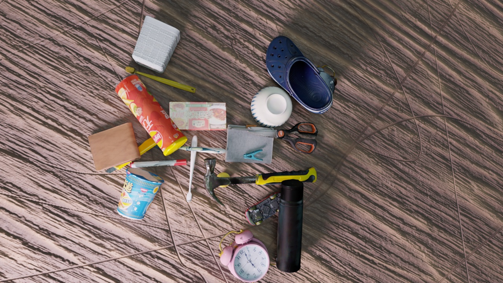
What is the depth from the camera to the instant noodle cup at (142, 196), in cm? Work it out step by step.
Edge pixels: (146, 170), (130, 218)
True size across the line of sight ≈ 12.9 cm
Apparent size = √((146 − 130)² + (218 − 170)²) = 51 px
Focal length ≈ 360 px
Distance = focal length × true size ÷ apparent size = 360 × 12.9 ÷ 51 = 91.1 cm
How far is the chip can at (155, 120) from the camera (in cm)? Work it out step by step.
Edge pixels: (124, 78), (178, 149)
True size across the line of sight ≈ 22.6 cm
Apparent size = √((178 − 124)² + (149 − 78)²) = 89 px
Distance = focal length × true size ÷ apparent size = 360 × 22.6 ÷ 89 = 91.4 cm
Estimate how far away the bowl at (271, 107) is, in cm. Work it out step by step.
Edge pixels: (250, 107), (292, 107)
True size across the line of sight ≈ 11.6 cm
Apparent size = 292 − 250 = 42 px
Distance = focal length × true size ÷ apparent size = 360 × 11.6 ÷ 42 = 99.4 cm
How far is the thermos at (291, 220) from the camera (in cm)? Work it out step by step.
Edge pixels: (291, 179), (287, 272)
True size across the line of sight ≈ 25.2 cm
Apparent size = √((291 − 287)² + (272 − 179)²) = 93 px
Distance = focal length × true size ÷ apparent size = 360 × 25.2 ÷ 93 = 97.5 cm
